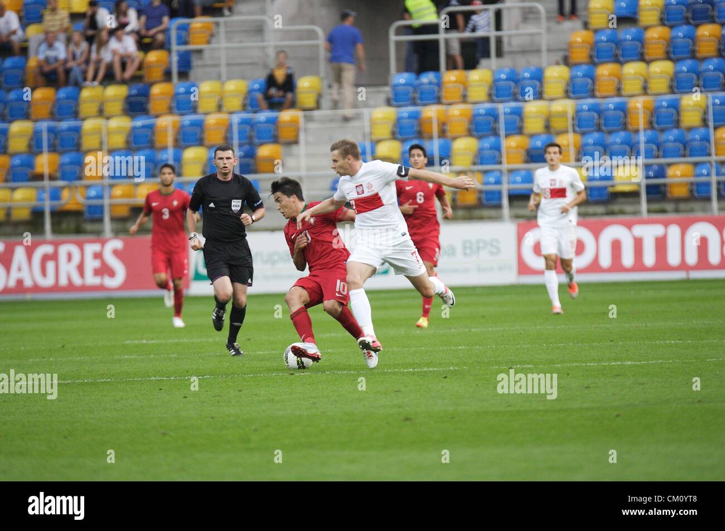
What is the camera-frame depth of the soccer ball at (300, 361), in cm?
951.6
